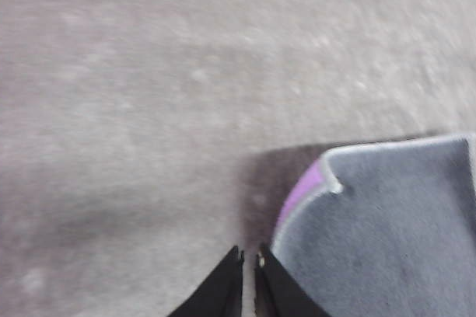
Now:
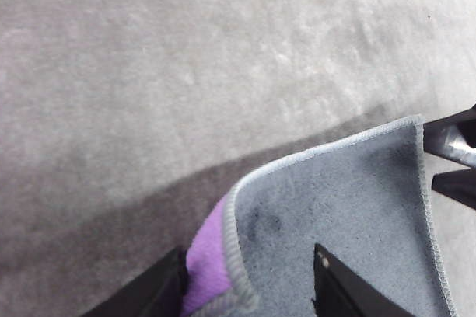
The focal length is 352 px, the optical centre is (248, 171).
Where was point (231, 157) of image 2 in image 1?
[322, 141]
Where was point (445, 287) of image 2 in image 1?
out of view
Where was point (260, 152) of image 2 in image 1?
[342, 142]
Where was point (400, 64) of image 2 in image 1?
[461, 100]
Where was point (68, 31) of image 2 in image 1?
[238, 59]
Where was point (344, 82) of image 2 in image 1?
[409, 107]
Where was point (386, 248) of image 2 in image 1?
[443, 235]
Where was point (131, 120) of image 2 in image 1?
[265, 109]
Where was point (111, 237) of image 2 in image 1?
[251, 170]
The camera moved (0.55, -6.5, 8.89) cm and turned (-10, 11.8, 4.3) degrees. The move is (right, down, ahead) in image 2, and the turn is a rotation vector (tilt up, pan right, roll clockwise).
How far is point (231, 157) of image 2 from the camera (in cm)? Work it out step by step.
Same point in image 1: (322, 141)
Lens distortion: small
With the camera's turn undone = (322, 141) rotated by (10, -11.8, -4.3) degrees = (245, 76)
Shift in y = 76 - 157 = -81 px
Pixels from centre = 76 - 171 = -95 px
Depth = (focal length · move down - pixels from centre · move ahead) / shift = (352 · (-6.5) - (-95) · 8.89) / (-81) = (-2288 - (-844.55)) / (-81) = -1443.45 / (-81) = 17.8 cm
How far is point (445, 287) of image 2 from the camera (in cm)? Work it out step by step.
Same point in image 1: out of view, so can't triangulate
Estimated depth ≈ 28.9 cm
